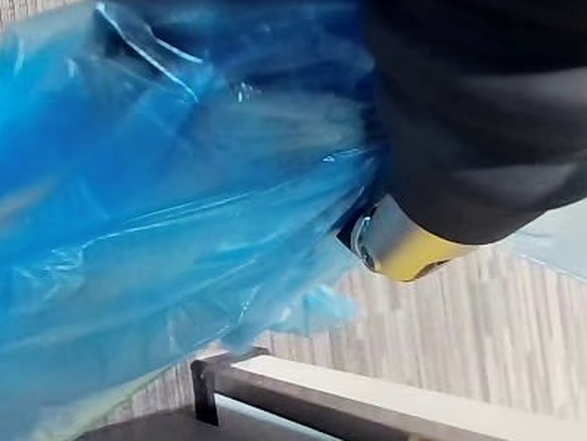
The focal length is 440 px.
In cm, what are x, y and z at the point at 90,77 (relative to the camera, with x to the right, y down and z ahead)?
(-4.5, -3.2, 10.5)

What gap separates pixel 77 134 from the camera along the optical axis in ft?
0.391

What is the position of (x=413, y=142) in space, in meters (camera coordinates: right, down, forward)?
(0.020, -0.013, 0.073)

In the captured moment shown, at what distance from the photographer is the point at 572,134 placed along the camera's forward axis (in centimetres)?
5.7

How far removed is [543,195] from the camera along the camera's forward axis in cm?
7.2

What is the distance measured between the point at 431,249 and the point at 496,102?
52 millimetres

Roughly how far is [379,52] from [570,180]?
3.9 centimetres

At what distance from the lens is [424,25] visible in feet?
0.193

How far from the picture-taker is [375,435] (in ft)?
1.435

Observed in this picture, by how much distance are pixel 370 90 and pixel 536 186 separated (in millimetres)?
37

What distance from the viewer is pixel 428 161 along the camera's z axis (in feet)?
0.242

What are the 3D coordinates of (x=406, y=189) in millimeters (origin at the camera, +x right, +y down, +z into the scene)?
(22, -6, 85)

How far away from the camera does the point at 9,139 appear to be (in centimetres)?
12.2

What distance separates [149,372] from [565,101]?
0.206m

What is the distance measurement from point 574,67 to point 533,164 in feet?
0.059

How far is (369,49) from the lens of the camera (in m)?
0.073

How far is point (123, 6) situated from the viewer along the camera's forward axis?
0.316 ft

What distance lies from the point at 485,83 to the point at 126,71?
0.078m
